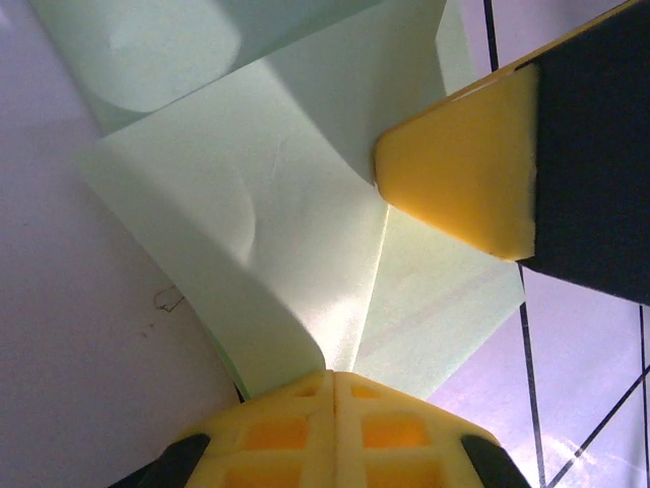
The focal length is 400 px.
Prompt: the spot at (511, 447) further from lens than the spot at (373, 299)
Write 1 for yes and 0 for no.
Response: 1

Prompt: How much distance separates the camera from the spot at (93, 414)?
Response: 0.068 m.

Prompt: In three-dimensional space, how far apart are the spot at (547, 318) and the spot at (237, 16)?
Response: 0.144 m.

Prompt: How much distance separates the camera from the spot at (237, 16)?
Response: 0.076 m.

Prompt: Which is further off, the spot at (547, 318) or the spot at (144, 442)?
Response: The spot at (547, 318).

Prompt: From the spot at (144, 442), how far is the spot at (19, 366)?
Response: 0.025 m.

